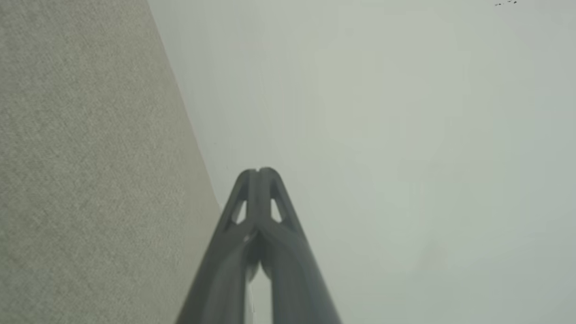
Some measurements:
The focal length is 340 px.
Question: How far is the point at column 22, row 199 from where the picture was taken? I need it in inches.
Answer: Approximately 6.2 inches.

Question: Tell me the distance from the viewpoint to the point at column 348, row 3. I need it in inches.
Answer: Around 21.2 inches.

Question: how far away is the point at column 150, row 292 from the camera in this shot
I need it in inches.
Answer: Estimated at 10.2 inches.

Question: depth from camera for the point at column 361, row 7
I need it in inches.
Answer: Estimated at 21.4 inches.

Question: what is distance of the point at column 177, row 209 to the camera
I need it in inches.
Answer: Maybe 12.6 inches.

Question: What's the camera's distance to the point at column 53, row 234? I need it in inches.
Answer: I'd say 6.8 inches.

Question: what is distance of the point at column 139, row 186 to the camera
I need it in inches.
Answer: The camera is 10.2 inches from the point at column 139, row 186.

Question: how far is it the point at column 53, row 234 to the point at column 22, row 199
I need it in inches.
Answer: About 1.1 inches, straight-line.

